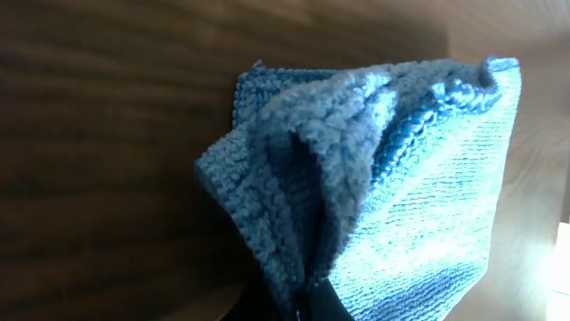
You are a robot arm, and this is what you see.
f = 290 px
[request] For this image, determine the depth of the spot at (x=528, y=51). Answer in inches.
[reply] 12.0 in
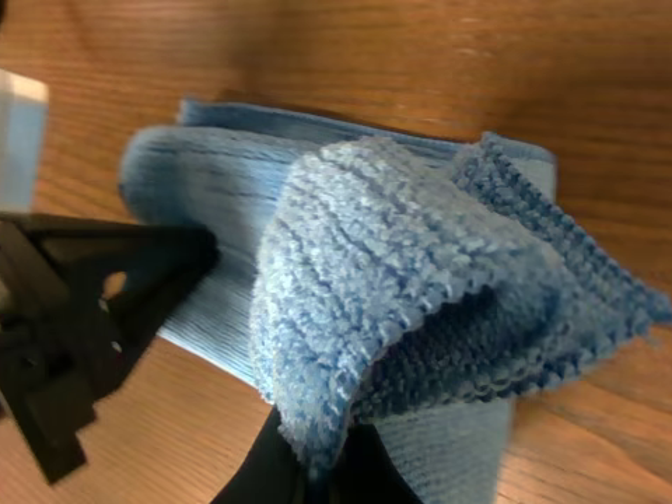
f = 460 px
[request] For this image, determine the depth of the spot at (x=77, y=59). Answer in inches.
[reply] 10.8 in
